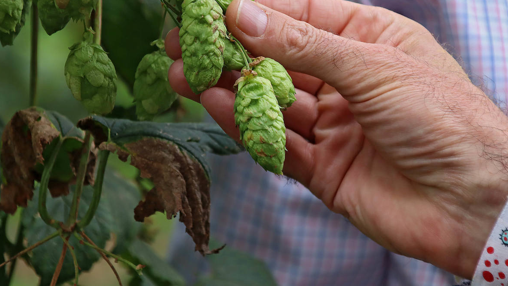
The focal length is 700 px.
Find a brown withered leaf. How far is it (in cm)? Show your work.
Location: (167, 165)
Edge pixels: (94, 115), (216, 249)
Span in the image = sqrt((216 - 94)^2 + (249 - 115)^2) = 181 px
Actual span: about 8.5 cm
Distance = focal length * actual span / span in the image = 700 * 8.5 / 181 = 32.9 cm
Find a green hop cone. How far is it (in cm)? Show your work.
Location: (260, 122)
Edge pixels: (246, 69), (274, 173)
Span in the image = sqrt((274 - 246)^2 + (173 - 69)^2) = 108 px
Actual span: about 4.2 cm
Distance = focal length * actual span / span in the image = 700 * 4.2 / 108 = 27.2 cm
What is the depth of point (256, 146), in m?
0.27
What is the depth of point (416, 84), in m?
0.35
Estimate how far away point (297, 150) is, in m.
0.41
